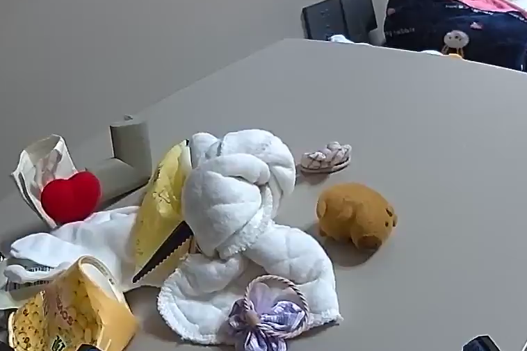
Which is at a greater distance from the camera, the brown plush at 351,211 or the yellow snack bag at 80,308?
Probably the brown plush.
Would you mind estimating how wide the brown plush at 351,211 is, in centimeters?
It's about 4.6 centimeters across.
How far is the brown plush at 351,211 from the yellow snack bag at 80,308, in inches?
Looks like 6.2 inches.
